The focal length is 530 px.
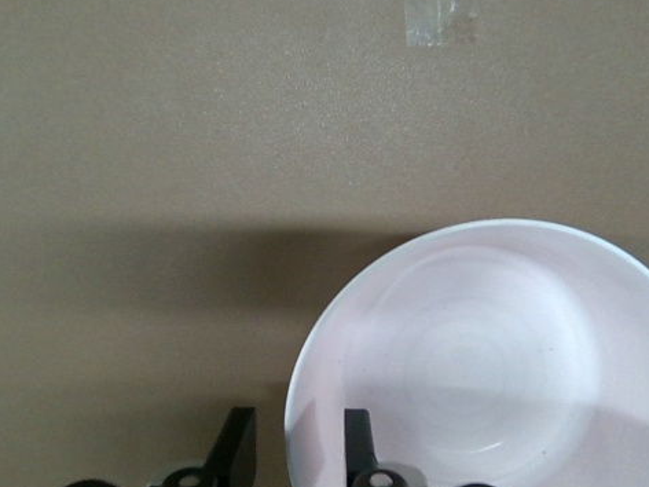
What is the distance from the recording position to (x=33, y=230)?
0.610 feet

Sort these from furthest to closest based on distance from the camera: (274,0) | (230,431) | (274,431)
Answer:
(274,431)
(274,0)
(230,431)

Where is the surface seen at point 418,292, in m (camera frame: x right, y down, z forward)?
(0.033, 0.017, 0.184)

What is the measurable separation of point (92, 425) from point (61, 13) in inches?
5.69

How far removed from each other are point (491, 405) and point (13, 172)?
0.186 metres

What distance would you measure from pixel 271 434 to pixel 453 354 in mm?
72

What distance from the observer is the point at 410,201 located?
18.2 centimetres

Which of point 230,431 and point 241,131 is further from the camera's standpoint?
point 241,131

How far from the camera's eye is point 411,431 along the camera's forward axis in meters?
0.192

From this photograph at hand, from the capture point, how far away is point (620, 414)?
17.0 centimetres

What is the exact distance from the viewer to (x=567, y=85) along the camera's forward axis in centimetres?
17.6

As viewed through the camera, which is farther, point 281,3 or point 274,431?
point 274,431

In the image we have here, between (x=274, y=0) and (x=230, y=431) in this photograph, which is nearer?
(x=230, y=431)

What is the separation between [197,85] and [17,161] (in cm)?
6.8

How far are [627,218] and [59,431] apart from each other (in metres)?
0.217

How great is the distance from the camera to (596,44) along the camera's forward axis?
0.569 feet

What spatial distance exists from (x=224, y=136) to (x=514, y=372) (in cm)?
13.0

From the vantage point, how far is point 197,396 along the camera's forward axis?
194 mm

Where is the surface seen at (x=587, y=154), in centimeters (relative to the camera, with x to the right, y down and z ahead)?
(9.0, -3.0, 17.9)

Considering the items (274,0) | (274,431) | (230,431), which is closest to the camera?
(230,431)

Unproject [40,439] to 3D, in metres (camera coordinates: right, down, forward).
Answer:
(-0.105, 0.072, 0.197)

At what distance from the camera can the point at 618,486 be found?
0.165 meters

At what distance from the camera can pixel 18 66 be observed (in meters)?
0.178
